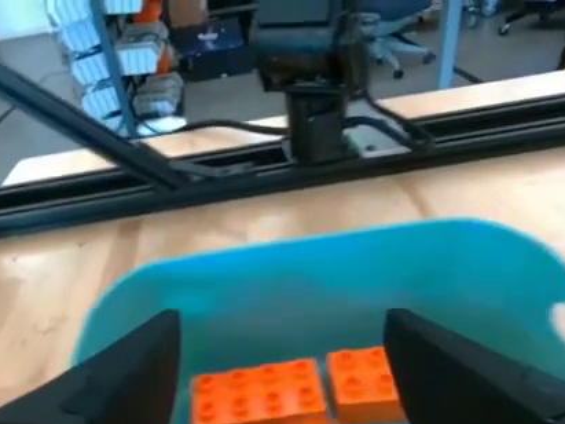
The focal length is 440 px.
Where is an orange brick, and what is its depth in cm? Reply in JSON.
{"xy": [248, 399], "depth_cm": 20.7}
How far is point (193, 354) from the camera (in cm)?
23.5
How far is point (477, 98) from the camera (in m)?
0.481
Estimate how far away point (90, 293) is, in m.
0.326
